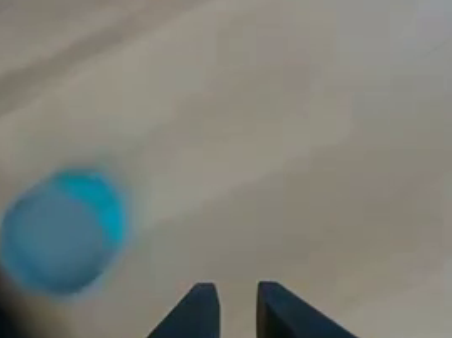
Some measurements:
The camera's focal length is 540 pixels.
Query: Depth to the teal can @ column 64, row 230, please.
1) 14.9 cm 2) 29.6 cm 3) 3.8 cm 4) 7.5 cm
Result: 2
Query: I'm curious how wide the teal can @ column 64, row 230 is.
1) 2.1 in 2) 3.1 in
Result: 2
